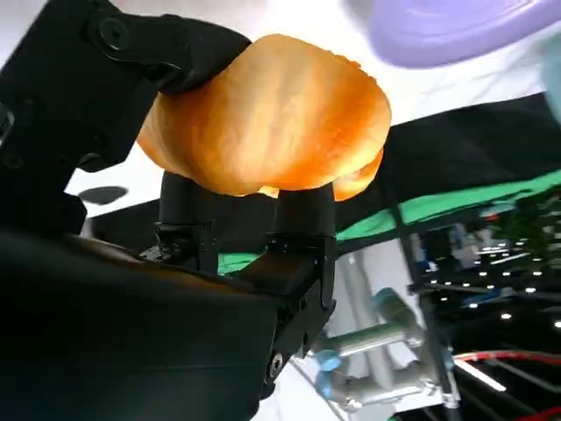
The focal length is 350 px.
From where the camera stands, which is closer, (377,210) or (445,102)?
(445,102)

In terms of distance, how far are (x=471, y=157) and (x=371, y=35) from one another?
0.680m

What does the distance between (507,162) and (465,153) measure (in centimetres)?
9.6

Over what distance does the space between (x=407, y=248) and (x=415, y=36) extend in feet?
1.827

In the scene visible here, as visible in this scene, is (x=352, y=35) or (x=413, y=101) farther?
(x=413, y=101)

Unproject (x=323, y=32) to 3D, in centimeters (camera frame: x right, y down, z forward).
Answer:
(2.9, -12.4, 23.2)

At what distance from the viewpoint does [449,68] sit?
0.342 m

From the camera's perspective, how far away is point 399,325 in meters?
1.258

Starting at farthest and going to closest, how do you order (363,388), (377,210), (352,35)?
(363,388) > (377,210) > (352,35)

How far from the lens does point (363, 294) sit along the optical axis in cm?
167.1

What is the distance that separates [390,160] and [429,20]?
56.8cm

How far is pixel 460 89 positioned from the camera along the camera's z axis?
1.337 feet

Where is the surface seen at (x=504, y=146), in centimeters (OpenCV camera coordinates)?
(50.9, -15.5, 77.5)

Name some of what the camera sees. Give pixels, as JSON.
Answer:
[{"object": "bread", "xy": [271, 127]}]

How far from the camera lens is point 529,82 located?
1.449ft

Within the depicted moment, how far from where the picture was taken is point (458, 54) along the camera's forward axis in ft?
0.890

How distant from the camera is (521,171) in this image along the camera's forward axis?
76.7 centimetres

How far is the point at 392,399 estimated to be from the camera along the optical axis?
1.533 m
